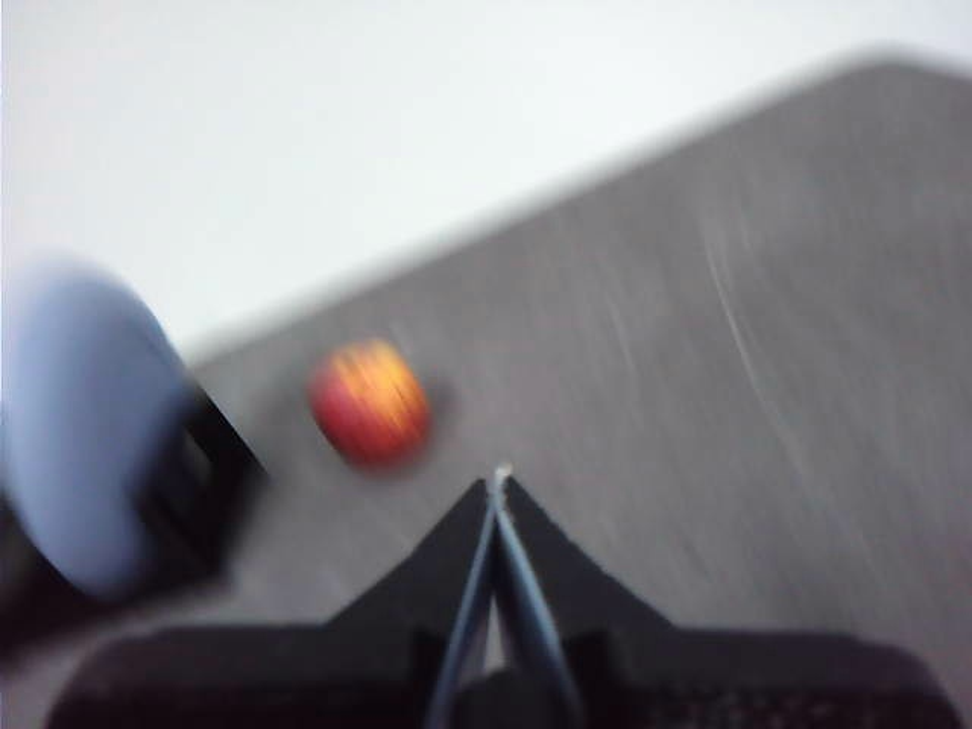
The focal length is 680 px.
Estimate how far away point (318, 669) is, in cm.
5.3
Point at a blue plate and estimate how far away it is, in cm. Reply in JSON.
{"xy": [76, 426], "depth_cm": 37.3}
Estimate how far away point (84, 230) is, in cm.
73.9
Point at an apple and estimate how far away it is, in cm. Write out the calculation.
Location: (368, 400)
Edge pixels: (325, 437), (415, 377)
Apparent span = √((415 − 325)² + (437 − 377)²) = 108 px
Actual span ≈ 7.0 cm
Distance from the camera = focal length × actual span / apparent span = 680 × 7.0 / 108 = 44.1 cm
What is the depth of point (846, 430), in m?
0.343
